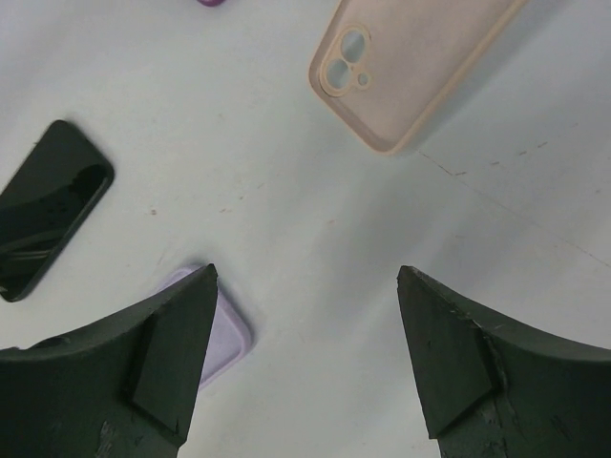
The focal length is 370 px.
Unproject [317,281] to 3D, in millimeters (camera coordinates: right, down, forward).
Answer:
(5, 33, 247)

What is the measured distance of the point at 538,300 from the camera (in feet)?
0.701

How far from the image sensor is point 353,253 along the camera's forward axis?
24.0cm

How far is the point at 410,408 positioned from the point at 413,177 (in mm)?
144

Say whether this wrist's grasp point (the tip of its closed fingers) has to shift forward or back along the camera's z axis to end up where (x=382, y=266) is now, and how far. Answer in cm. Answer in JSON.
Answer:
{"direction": "forward", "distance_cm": 8.7}

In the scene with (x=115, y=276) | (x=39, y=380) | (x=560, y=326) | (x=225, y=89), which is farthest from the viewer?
(x=115, y=276)

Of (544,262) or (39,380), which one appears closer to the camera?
(39,380)

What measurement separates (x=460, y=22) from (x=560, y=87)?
6.9 cm

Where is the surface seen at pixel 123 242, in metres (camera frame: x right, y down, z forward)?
(-0.143, 0.009, 0.285)

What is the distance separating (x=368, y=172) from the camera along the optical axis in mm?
237

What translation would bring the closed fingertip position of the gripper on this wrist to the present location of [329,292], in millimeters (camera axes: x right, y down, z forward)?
(14, 23, 95)

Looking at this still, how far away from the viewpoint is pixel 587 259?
20.7 centimetres

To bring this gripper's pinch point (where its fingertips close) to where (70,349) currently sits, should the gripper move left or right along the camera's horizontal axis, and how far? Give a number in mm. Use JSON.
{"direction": "left", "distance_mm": 44}

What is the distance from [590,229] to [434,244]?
84 millimetres

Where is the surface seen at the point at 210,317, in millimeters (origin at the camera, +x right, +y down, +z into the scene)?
(-38, 33, 143)

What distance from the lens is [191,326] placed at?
0.118 metres

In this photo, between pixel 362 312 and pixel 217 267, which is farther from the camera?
pixel 217 267

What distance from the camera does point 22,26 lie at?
0.307 m

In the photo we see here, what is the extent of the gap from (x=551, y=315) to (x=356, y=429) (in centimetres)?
13.8

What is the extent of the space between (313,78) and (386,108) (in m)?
0.052

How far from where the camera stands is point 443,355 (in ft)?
0.325

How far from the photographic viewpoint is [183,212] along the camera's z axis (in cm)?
27.1

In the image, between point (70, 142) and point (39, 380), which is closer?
point (39, 380)

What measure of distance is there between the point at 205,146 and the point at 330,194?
9.8cm

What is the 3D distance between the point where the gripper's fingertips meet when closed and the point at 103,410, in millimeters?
90

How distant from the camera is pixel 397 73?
0.760 feet

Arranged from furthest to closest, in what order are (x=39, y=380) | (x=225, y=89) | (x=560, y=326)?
(x=225, y=89), (x=560, y=326), (x=39, y=380)
